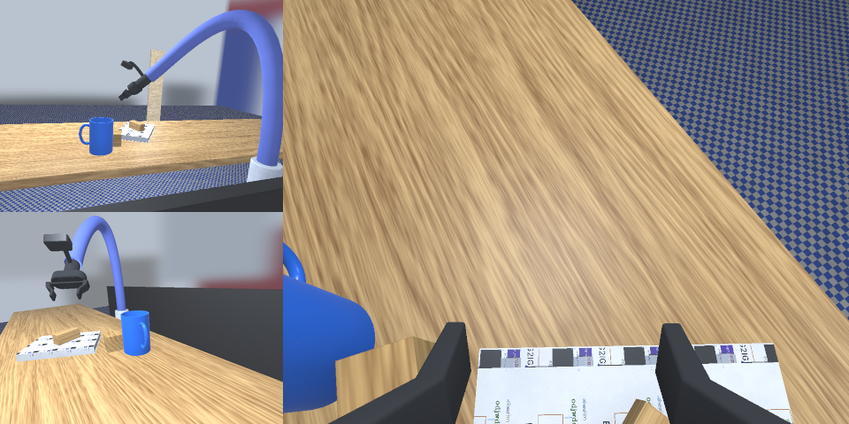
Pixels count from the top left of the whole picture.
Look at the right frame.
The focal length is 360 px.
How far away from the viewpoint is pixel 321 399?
0.246 meters

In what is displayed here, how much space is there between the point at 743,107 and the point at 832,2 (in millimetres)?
752

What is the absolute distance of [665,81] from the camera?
1.270 meters

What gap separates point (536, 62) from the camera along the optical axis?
42.1 centimetres

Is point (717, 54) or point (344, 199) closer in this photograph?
point (344, 199)

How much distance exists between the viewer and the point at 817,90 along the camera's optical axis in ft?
4.136

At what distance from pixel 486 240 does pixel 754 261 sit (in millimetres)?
241

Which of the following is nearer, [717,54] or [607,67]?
[607,67]

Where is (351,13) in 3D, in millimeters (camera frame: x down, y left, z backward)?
(-252, 272, -453)

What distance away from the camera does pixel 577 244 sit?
32.3 cm

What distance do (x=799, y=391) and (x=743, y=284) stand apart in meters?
0.087

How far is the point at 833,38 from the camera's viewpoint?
1376mm

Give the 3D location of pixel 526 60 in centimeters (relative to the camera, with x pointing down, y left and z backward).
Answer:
(-17.9, 4.7, -42.2)

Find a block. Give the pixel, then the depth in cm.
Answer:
(377, 372), 23.0 cm

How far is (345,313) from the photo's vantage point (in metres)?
0.256

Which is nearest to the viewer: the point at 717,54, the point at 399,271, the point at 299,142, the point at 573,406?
the point at 573,406

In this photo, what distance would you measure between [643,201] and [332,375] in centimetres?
28.0

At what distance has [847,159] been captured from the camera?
3.726 feet
